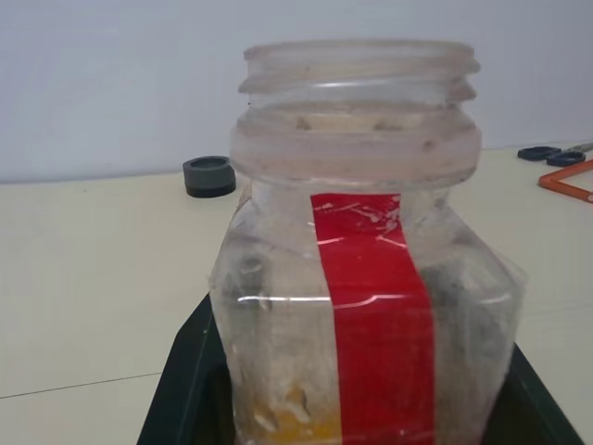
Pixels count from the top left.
point (179, 344) observed depth (centimetres) ... 6.9
point (547, 417) vs point (591, 209) closest ... point (547, 417)
Distance (point (203, 162), point (547, 417)) (centimetres) ... 46.9
camera-nearest of point (221, 193) and point (530, 400) ... point (530, 400)
